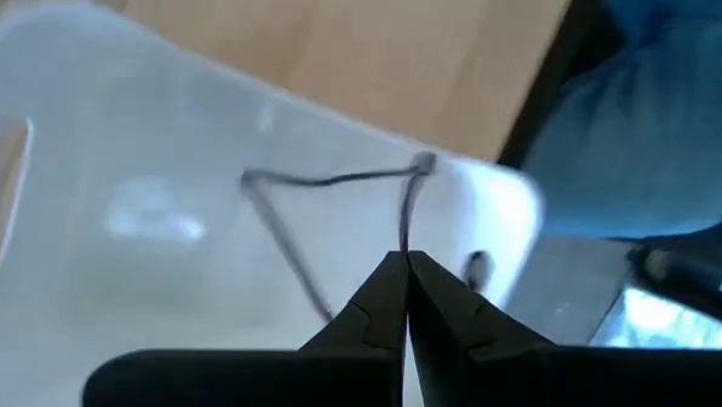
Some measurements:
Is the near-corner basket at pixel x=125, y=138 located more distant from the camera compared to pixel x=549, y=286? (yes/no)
no

